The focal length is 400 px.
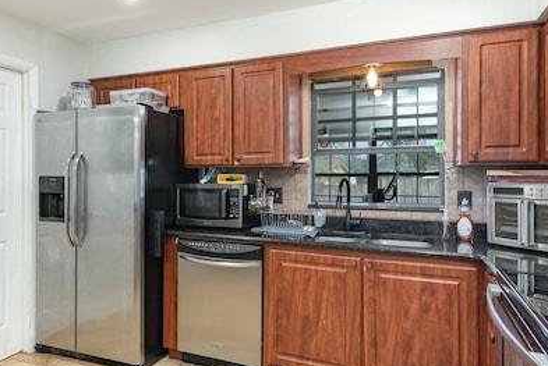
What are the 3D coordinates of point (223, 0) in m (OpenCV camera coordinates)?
(-0.35, -1.24, 2.68)

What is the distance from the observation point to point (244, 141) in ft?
10.0

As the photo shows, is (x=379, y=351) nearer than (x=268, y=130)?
Yes

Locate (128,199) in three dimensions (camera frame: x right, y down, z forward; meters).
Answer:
(-1.01, 0.11, 2.72)

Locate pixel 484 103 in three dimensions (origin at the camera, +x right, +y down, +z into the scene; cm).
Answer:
(124, -48, 254)

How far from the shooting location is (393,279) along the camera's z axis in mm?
2387

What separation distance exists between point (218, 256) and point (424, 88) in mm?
1926

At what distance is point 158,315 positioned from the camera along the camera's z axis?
294 centimetres

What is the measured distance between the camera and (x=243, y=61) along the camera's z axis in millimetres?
3026

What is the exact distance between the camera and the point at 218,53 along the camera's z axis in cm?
307

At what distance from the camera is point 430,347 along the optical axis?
2.35m

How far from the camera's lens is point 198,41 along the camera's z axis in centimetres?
312

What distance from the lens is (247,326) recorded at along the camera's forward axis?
8.92 ft

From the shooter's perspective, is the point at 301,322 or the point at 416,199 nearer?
the point at 301,322

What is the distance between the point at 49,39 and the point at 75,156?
111cm

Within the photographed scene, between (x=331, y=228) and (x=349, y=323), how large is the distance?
82cm

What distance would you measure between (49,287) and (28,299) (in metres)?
0.23

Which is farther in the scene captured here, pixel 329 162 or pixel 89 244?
pixel 329 162

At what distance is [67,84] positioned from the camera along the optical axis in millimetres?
3297

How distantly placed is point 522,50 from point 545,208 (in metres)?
0.91

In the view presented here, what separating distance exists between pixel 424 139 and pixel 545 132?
0.78m
